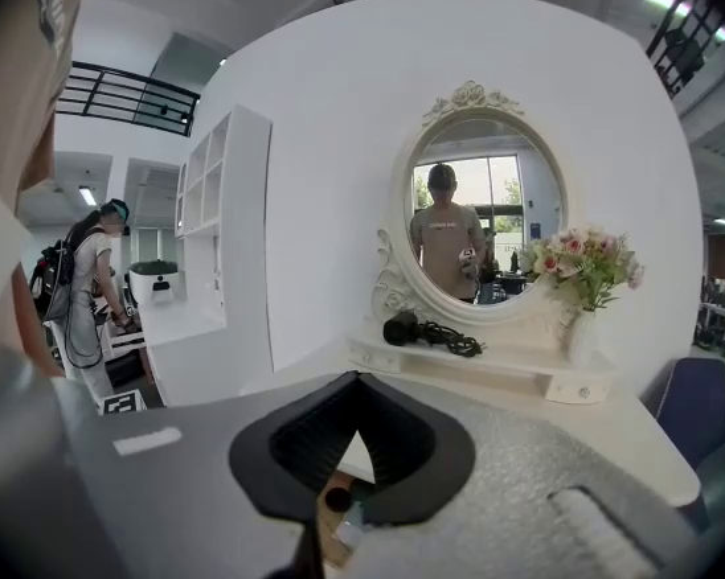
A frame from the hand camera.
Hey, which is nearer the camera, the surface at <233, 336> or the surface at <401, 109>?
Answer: surface at <401, 109>
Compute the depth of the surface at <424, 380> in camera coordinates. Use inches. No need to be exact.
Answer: 20
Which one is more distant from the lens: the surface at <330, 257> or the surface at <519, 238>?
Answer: surface at <330, 257>
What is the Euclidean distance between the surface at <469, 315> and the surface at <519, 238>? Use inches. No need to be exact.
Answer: 10
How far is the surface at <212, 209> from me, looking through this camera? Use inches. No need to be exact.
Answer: 35
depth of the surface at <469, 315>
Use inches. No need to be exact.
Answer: 20
